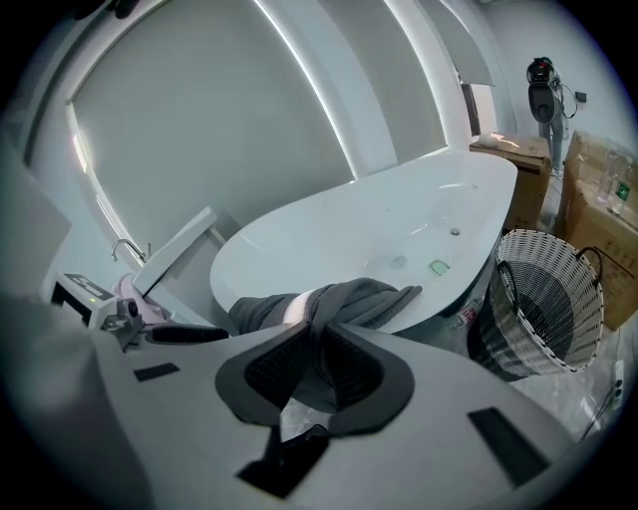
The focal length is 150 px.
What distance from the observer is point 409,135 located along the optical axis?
831 mm

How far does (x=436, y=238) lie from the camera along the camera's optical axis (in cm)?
73.3

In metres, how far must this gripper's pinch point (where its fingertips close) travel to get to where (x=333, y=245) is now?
0.641

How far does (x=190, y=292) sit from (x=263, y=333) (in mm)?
434

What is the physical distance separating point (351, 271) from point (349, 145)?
2.306 ft

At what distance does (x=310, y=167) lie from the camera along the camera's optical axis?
0.819m

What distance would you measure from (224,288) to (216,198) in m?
0.742

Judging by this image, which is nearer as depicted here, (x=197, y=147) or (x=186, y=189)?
(x=197, y=147)

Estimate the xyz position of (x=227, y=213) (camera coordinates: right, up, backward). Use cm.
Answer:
(-54.5, 21.4, -78.9)

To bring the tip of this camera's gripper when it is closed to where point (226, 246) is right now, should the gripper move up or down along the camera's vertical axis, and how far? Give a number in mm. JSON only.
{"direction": "up", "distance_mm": 64}

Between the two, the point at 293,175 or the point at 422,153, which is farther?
the point at 422,153

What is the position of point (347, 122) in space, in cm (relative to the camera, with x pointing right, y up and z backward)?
(13.4, 65.1, -62.5)

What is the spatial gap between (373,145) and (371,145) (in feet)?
0.039

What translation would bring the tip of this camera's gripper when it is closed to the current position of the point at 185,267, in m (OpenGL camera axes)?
(-0.418, -0.001, -0.274)

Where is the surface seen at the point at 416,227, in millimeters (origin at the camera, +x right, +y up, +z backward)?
(562, 134, -802)

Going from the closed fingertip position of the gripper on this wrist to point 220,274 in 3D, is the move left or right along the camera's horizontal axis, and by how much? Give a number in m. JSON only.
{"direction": "left", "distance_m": 0.205}

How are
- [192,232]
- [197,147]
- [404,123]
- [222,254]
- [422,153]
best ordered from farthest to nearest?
[422,153] → [404,123] → [197,147] → [192,232] → [222,254]

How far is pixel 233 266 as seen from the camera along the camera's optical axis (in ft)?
1.137

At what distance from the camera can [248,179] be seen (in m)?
0.749

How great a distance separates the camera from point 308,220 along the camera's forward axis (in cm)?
68.9

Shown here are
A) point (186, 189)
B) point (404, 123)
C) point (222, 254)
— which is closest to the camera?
point (222, 254)

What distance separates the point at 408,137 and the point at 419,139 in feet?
0.407

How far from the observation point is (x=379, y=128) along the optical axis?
64.1 cm

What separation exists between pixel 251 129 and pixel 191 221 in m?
0.564

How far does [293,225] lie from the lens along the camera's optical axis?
0.657 meters

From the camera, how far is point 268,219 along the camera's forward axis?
0.609m

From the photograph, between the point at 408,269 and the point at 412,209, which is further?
the point at 412,209
